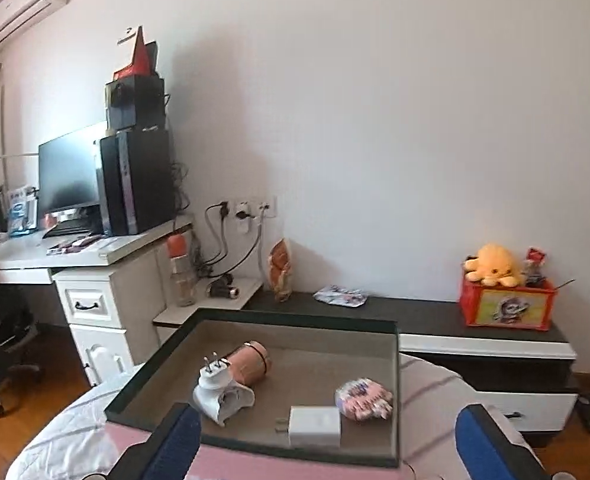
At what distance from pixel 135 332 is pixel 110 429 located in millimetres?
922

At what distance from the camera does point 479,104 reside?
3.740 feet

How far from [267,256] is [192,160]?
1.679 feet

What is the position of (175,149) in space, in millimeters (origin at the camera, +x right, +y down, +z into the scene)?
(-503, -396, 1462)

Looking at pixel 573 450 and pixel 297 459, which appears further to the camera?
pixel 573 450

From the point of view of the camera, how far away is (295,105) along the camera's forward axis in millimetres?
1307

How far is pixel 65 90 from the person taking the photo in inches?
60.91

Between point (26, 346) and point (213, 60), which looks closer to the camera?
point (213, 60)

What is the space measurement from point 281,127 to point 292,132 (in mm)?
44

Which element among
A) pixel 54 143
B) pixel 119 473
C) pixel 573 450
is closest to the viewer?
pixel 119 473

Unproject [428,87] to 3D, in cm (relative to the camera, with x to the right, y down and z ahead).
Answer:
(45.8, -56.9, 117.5)

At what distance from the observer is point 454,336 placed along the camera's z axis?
1060mm

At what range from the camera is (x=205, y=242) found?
59.51 inches

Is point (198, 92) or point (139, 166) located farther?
point (198, 92)

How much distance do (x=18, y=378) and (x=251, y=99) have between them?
1907 millimetres

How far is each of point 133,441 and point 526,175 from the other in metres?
1.402

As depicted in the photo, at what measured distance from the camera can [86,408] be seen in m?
0.367

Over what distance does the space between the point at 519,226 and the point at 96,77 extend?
1.990 metres

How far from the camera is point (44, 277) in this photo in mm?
1089

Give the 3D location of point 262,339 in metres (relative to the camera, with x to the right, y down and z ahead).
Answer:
(-0.046, 0.135, 0.487)

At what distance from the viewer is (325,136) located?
1.308 meters

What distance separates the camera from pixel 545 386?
0.932 m

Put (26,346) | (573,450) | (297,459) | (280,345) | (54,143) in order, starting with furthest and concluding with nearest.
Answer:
(26,346) → (54,143) → (573,450) → (280,345) → (297,459)
